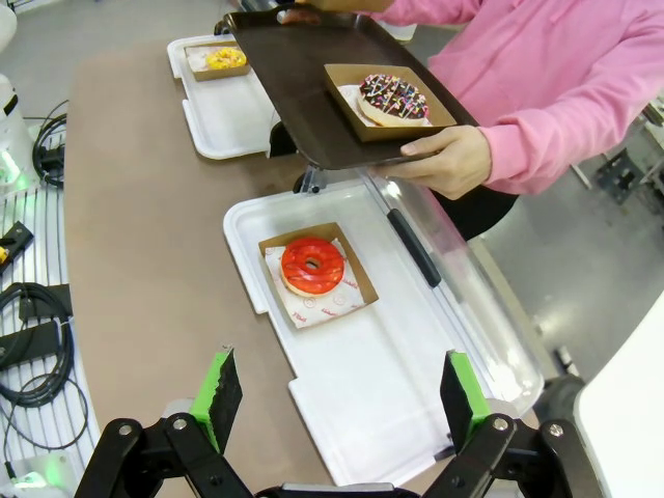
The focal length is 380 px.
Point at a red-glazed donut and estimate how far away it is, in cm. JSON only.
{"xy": [312, 264], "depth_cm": 53.1}
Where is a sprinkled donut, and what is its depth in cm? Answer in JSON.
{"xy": [392, 103], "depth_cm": 43.6}
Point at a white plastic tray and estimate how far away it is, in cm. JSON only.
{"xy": [367, 368], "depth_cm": 49.4}
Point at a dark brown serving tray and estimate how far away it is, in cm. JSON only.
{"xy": [286, 54], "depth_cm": 48.5}
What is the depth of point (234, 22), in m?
0.499
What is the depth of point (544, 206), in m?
2.294
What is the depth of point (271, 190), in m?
0.623
